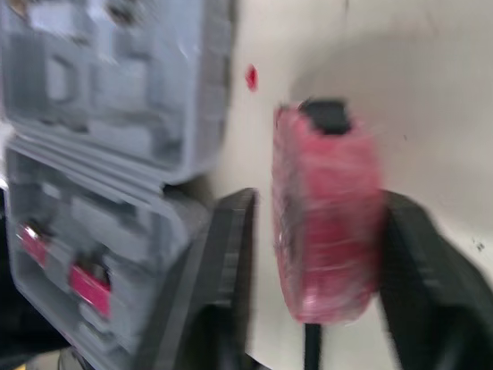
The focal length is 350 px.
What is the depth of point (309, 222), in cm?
7.4
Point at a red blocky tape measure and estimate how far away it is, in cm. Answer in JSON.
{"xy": [327, 214], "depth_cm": 7.4}
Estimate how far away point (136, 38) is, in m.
0.158
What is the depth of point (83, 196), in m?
0.202
